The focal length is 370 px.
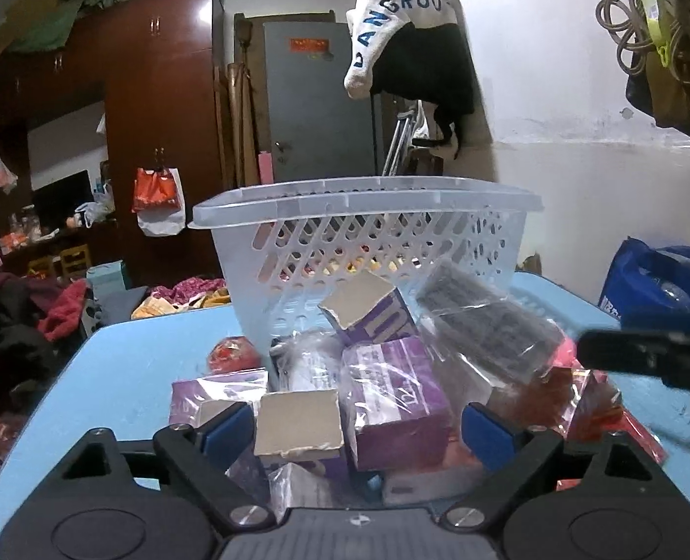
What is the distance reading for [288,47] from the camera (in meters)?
2.300

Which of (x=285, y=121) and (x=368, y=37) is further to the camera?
(x=285, y=121)

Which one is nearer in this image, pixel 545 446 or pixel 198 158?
pixel 545 446

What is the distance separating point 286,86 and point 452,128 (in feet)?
5.289

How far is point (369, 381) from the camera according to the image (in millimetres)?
150

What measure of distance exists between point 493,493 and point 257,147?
9.274 feet

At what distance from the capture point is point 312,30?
228.3 cm

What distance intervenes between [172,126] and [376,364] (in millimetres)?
2442

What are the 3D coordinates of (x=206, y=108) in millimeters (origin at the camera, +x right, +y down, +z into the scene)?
(-884, -1125, 2065)

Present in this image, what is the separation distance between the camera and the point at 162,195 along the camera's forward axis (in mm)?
2093

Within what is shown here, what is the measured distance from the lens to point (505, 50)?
0.963m

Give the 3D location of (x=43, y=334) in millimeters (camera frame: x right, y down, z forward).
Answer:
(-728, 103, 652)

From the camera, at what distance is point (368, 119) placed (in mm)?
2613

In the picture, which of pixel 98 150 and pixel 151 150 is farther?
pixel 98 150

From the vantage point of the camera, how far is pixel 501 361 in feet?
0.476

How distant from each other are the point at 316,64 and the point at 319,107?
0.352m

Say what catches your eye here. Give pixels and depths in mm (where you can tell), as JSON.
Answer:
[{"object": "red packet", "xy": [231, 354], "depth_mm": 240}, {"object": "light blue table", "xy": [111, 383], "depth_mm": 267}, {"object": "clear slotted plastic basket", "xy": [366, 241]}, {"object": "wall", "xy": [528, 57], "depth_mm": 868}, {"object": "dark wardrobe", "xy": [150, 123], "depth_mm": 2008}, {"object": "blue bag", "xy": [656, 280], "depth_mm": 536}]

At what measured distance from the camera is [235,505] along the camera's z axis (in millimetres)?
58
